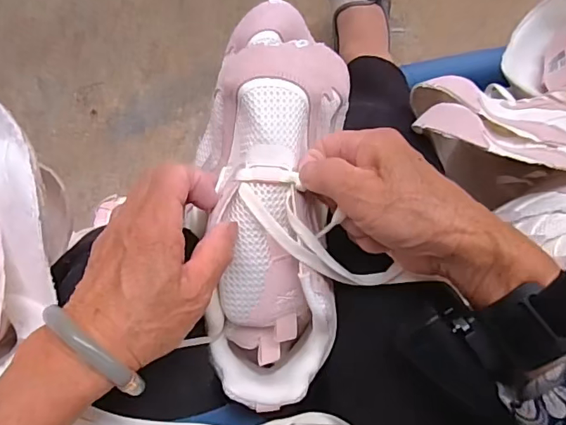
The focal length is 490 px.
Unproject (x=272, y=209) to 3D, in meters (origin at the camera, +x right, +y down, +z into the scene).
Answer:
(-0.007, -0.002, 0.306)

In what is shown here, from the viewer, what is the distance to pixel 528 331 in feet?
0.789

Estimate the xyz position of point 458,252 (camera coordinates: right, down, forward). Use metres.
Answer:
(0.089, 0.020, 0.250)

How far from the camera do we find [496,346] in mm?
259

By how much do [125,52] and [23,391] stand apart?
0.630 m

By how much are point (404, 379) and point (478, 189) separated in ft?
0.911

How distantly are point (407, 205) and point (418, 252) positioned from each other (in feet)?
0.091

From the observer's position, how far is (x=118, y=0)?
761mm

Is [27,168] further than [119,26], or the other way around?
[119,26]

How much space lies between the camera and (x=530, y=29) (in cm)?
59.8

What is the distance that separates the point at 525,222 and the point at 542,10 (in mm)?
314

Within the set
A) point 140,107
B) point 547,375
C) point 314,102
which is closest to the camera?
point 547,375

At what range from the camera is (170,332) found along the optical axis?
0.256 meters

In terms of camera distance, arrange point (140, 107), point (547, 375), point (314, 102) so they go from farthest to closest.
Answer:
point (140, 107) → point (314, 102) → point (547, 375)

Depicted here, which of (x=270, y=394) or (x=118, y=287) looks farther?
(x=270, y=394)

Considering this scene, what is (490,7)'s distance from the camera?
78.6 centimetres

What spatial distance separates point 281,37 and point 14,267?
0.852ft

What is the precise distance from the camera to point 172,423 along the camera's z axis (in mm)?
304

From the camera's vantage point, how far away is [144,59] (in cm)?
74.6

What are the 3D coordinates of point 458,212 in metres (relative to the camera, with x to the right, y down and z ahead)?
(0.089, 0.000, 0.251)

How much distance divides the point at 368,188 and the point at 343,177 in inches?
0.63

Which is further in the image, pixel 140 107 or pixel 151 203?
pixel 140 107

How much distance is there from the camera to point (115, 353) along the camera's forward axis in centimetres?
23.8
